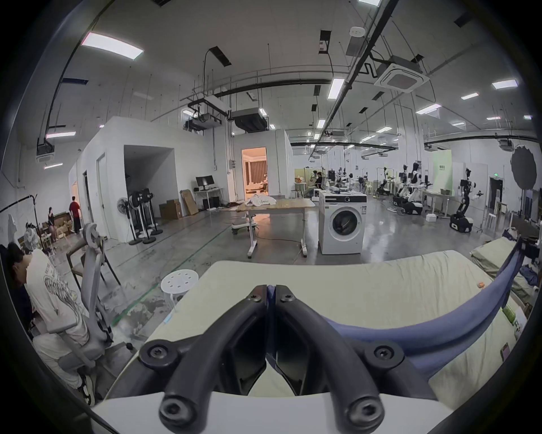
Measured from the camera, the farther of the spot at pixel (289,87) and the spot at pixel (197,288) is the spot at pixel (289,87).
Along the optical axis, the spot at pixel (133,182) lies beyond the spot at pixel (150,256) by 8.2 ft.
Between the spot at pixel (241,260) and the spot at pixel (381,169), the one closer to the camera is the spot at pixel (241,260).
